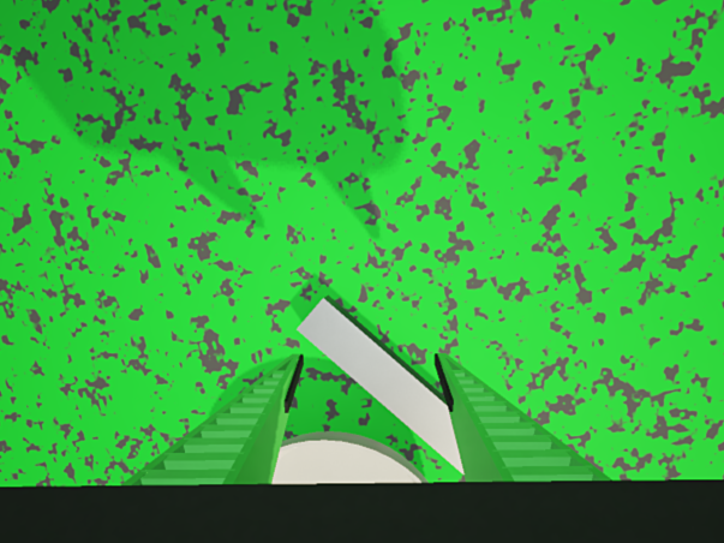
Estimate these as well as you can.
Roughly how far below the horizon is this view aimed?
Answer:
82 degrees
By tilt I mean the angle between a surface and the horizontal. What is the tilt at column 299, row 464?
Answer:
0 degrees
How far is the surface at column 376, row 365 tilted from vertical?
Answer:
90 degrees
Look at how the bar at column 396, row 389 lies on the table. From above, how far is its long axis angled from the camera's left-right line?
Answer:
41 degrees
